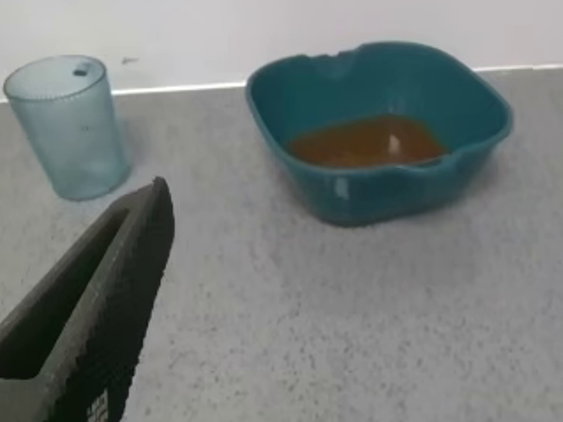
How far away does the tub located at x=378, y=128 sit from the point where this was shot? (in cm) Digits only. 60.0
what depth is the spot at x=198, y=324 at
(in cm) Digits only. 42.5
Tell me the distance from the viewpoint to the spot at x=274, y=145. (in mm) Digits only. 454
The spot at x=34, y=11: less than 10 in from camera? nope
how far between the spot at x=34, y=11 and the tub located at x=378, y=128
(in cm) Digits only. 39.7
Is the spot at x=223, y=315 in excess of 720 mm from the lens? nope
